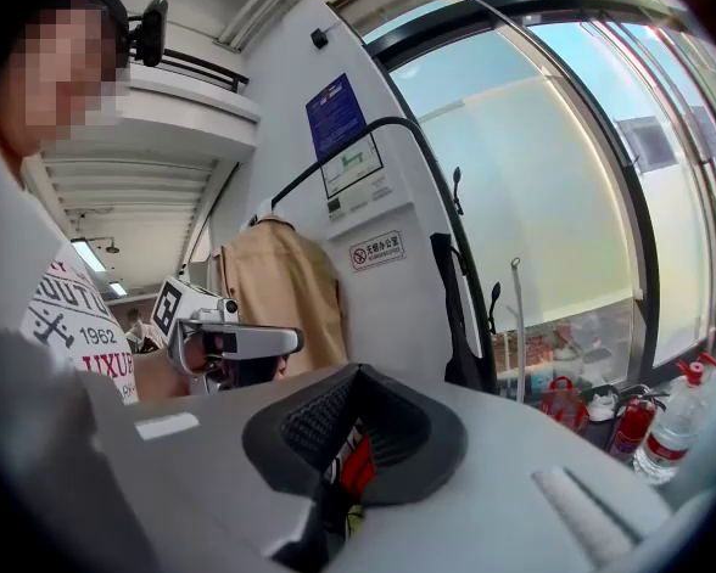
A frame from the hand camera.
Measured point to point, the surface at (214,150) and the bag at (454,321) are 184.3 centimetres apart.
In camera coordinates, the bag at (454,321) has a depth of 35.6 centimetres.
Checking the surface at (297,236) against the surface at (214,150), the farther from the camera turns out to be the surface at (214,150).
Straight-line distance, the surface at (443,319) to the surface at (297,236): 69.7 centimetres.
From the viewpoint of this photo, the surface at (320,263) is 83.0 centimetres away.
